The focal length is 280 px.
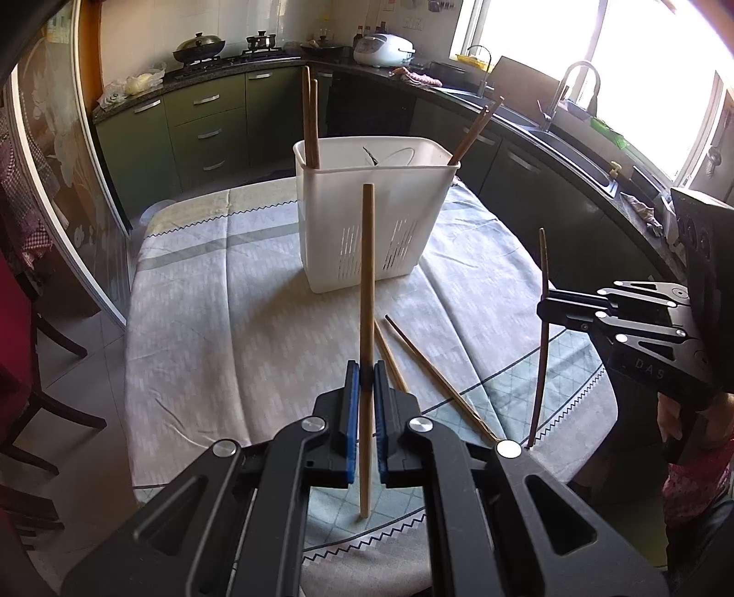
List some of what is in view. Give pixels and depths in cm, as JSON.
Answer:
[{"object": "plain wooden chopstick", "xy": [367, 285], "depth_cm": 13.7}, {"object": "white slotted utensil holder", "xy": [399, 211], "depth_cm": 24.9}]

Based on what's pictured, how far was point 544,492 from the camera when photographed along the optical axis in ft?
0.157

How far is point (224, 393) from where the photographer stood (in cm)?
23.4

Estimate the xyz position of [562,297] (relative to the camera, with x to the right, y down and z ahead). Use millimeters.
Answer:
(141, -2, 166)

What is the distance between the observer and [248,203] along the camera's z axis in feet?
1.308

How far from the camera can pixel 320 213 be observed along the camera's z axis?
0.722 feet

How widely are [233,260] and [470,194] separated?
0.443m

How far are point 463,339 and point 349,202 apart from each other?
195mm

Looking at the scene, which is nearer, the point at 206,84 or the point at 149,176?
the point at 206,84

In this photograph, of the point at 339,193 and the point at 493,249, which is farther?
the point at 493,249

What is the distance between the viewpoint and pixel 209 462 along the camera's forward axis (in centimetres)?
5.9

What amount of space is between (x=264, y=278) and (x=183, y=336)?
118mm

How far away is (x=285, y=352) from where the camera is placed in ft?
0.885

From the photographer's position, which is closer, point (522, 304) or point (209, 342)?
point (209, 342)

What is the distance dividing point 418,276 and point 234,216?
28.2 centimetres

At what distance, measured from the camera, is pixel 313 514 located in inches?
7.19

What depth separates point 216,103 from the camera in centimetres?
110.1

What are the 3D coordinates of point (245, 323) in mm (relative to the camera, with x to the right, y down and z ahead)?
(-126, 24, 281)
